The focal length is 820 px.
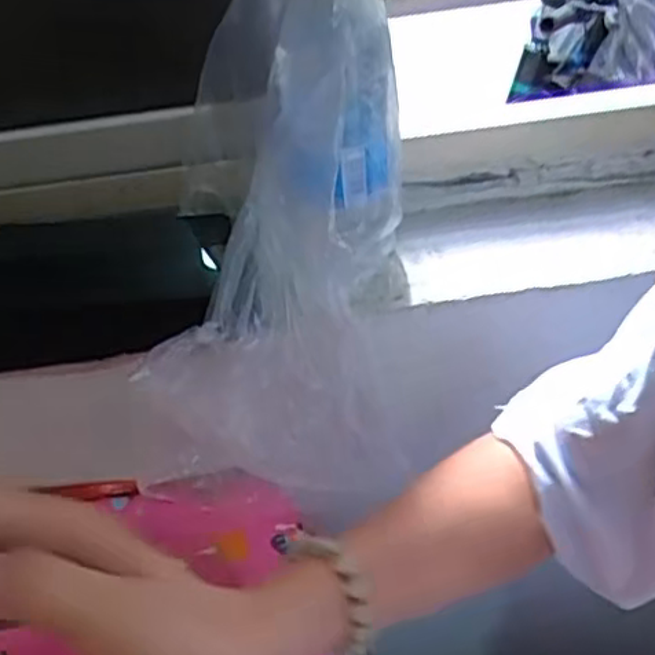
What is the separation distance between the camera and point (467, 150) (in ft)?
1.897

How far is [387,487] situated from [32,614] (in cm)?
35.3

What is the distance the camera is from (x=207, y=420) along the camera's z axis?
1.685 ft

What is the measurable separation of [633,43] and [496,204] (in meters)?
0.910

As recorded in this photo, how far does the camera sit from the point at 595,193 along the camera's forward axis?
1.981 ft

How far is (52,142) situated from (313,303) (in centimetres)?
21.2

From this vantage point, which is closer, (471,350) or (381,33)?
(381,33)

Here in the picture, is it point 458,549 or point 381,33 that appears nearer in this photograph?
point 458,549

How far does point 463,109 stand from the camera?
1.304 m

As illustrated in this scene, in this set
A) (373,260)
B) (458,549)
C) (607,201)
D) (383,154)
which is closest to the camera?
(458,549)

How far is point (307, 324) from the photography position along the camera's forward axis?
20.83 inches

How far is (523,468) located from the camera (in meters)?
0.413

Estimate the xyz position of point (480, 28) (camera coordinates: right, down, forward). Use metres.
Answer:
(0.223, -0.434, 1.212)

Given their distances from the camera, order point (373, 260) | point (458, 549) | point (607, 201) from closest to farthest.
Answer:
point (458, 549) → point (373, 260) → point (607, 201)

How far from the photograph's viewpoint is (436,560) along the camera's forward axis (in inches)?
14.43

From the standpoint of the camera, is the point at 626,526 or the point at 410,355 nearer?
the point at 626,526

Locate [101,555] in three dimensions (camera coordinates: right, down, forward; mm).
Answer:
(-76, 77, 271)

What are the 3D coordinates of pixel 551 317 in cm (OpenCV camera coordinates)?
(15.1, -0.7, 55.3)

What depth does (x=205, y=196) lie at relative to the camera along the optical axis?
575 mm

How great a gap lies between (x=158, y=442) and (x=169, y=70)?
358 millimetres

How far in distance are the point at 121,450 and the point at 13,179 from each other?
0.204 m

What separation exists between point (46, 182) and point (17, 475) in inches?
8.39

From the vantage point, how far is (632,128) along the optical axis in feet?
1.917
